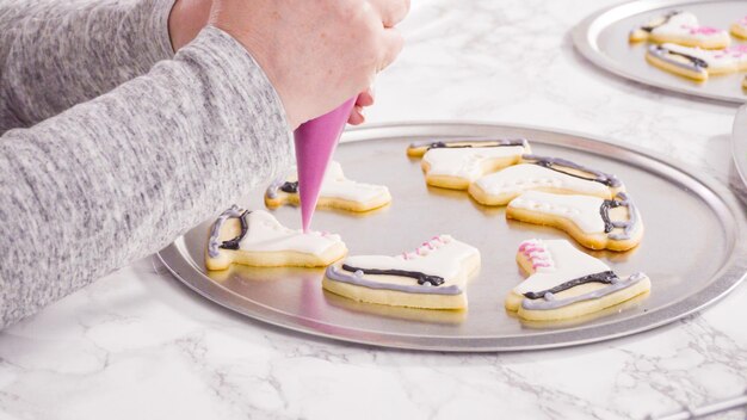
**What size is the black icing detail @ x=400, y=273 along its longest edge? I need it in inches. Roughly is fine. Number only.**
2

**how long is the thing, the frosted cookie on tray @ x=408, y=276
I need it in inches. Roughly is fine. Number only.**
3

